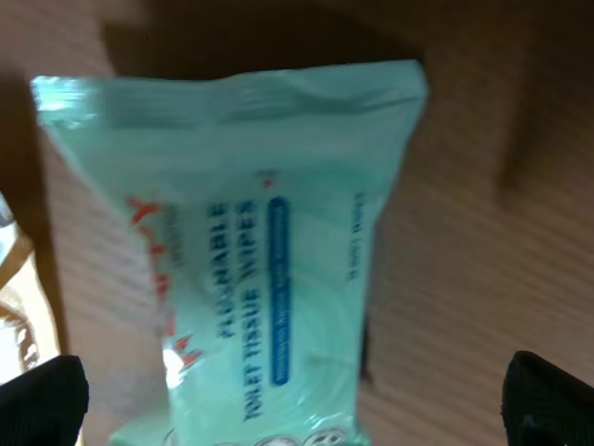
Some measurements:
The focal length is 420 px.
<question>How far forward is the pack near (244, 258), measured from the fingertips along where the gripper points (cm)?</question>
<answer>Still 0.8 cm.</answer>
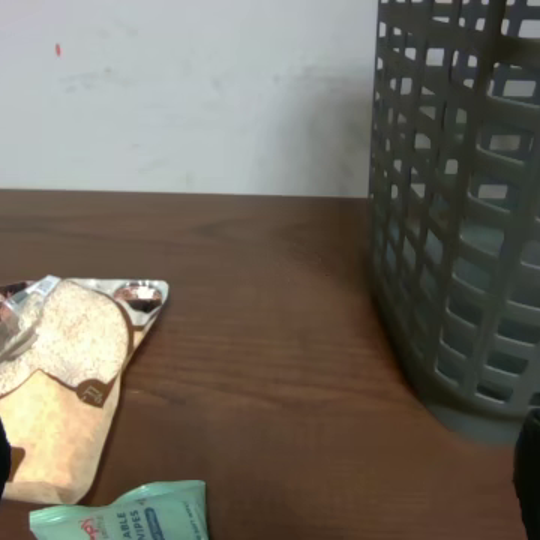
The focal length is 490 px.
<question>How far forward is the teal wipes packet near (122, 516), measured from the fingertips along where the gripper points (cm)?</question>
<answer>Still 7.9 cm.</answer>
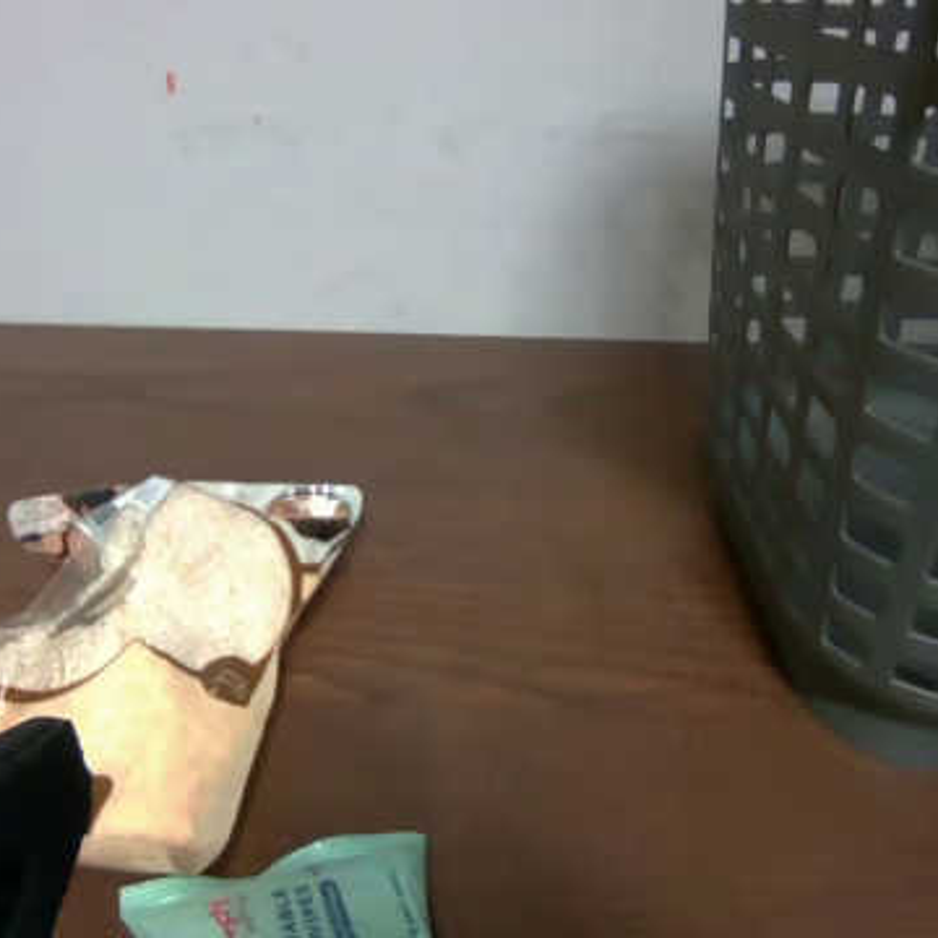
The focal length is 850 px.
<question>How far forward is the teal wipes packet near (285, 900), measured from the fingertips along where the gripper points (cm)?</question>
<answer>Still 7.9 cm.</answer>
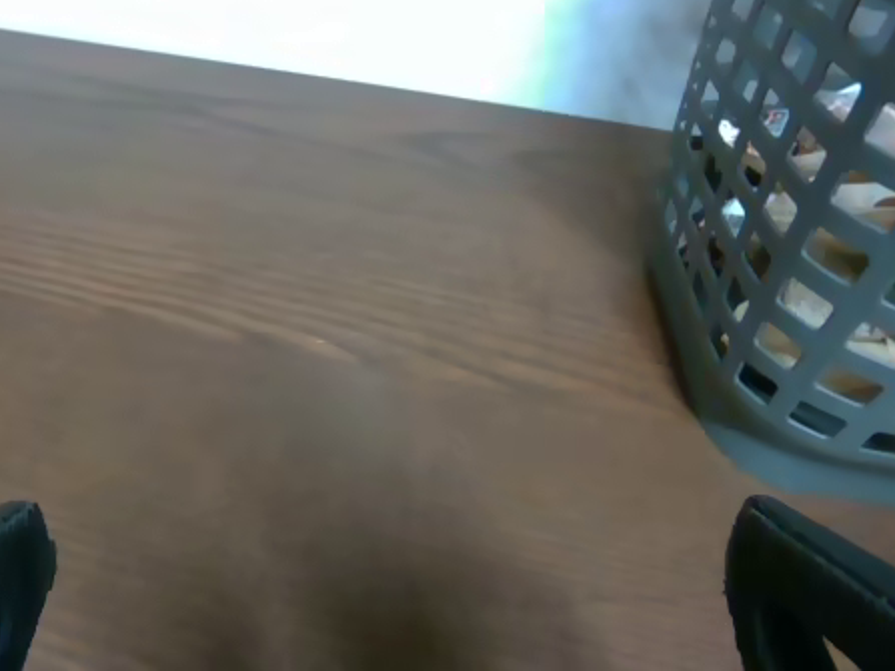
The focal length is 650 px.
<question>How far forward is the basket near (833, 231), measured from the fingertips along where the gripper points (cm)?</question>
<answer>Still 13.7 cm.</answer>
